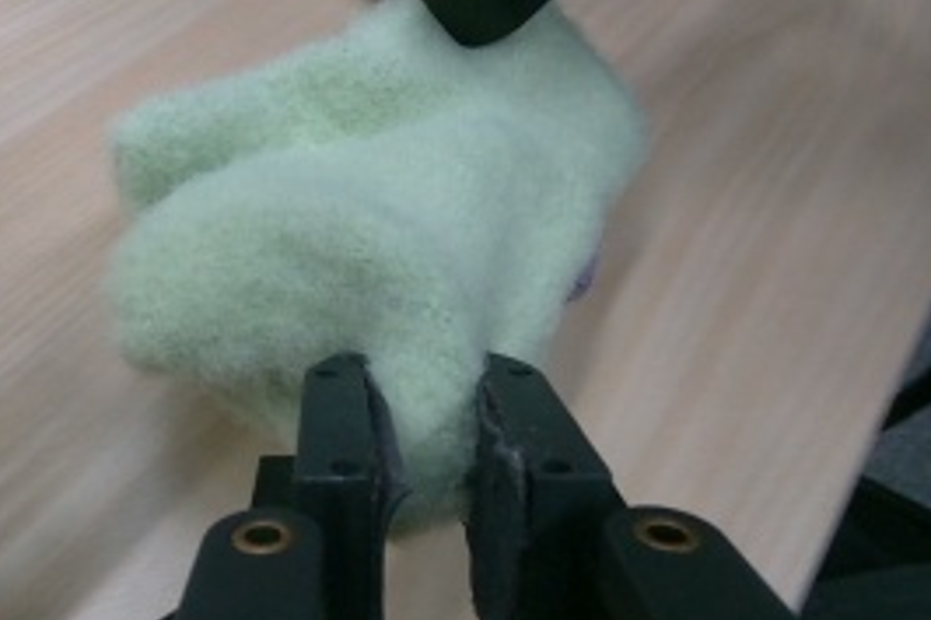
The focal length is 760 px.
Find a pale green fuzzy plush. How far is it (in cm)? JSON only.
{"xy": [369, 190], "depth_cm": 9.6}
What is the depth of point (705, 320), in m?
0.17
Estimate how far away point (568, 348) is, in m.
0.16
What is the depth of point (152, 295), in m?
0.09
